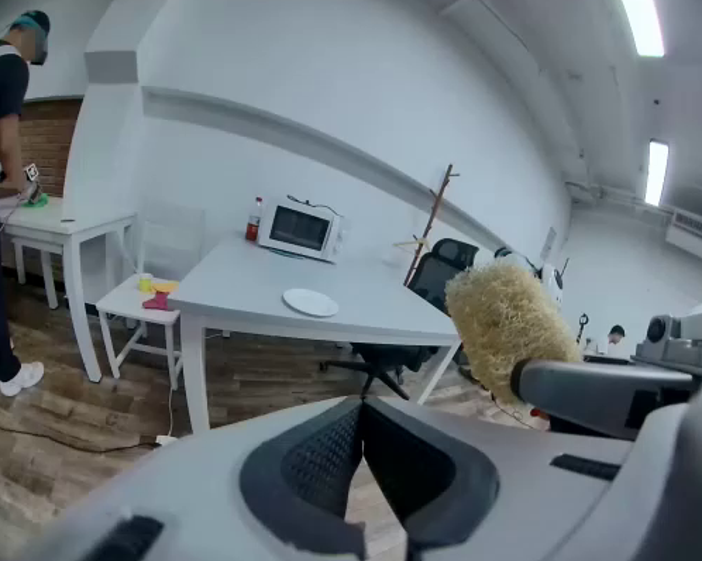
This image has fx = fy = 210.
Comparing the spot at pixel [341, 358] with the spot at pixel [306, 145], the object at greater depth is the spot at pixel [341, 358].
The range from the camera to the spot at pixel [441, 307] is 1.3 meters.
The scene depth at the spot at pixel [377, 370] is 1.3 meters.
A string stretched from the spot at pixel [279, 406] to the spot at pixel [441, 307] would measure 1.1 meters.
Comparing how far the spot at pixel [331, 227] and the spot at pixel [454, 260] are from the camera, the farther is the spot at pixel [454, 260].
The distance between the lens and the spot at pixel [279, 406] is 1.0 meters.
